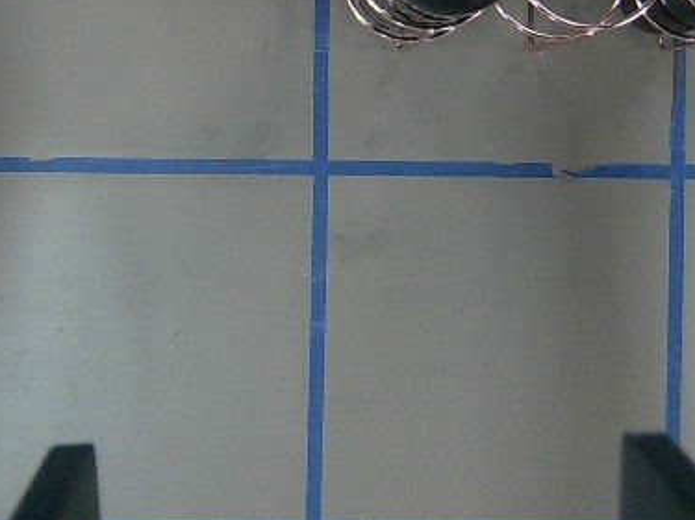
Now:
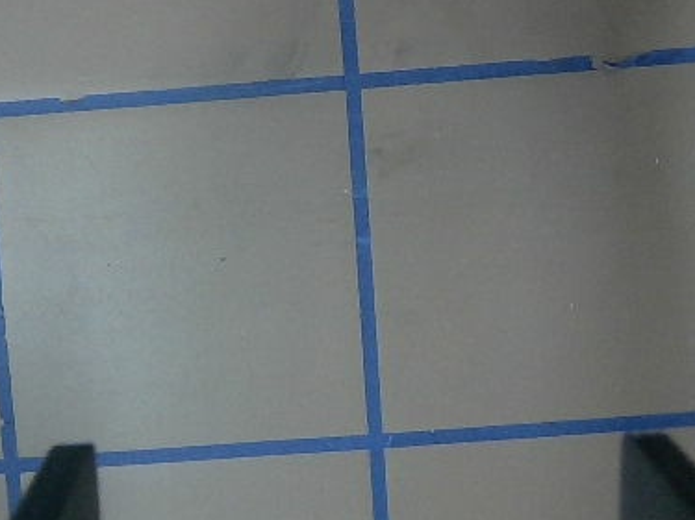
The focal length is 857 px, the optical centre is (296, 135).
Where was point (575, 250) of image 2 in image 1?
[523, 351]
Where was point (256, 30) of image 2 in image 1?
[232, 109]
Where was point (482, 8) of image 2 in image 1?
[451, 108]
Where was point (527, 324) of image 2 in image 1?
[472, 422]
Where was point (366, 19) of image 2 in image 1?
[339, 108]
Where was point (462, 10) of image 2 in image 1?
[432, 108]
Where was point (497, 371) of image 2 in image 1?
[439, 466]
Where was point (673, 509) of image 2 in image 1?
on the gripper
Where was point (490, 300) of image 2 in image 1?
[437, 395]
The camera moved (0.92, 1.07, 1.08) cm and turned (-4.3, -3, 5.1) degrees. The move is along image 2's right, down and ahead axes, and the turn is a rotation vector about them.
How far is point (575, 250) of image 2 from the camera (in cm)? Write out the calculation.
Match in image 1: (523, 351)
Lens distortion: small
Without the rotation = (523, 351) rotated by (4.3, 3, -5.1) degrees = (583, 264)
Shift in y = 264 - 250 = 14 px
Pixels from centre = 264 - 135 = 129 px
Depth = (focal length * move down - pixels from centre * move ahead) / shift = (857 * 1.07 - 129 * 1.08) / 14 = (916.99 - 139.32) / 14 = 777.67 / 14 = 55.5 cm
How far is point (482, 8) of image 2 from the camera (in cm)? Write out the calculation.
Match in image 1: (451, 108)
Lens distortion: small
Without the rotation = (451, 108) rotated by (4.3, 3, -5.1) degrees = (493, 27)
Shift in y = 27 - 8 = 19 px
Pixels from centre = 27 - 135 = -108 px
Depth = (focal length * move down - pixels from centre * move ahead) / shift = (857 * 1.07 - (-108) * 1.08) / 19 = (916.99 - (-116.64)) / 19 = 1033.63 / 19 = 54.4 cm
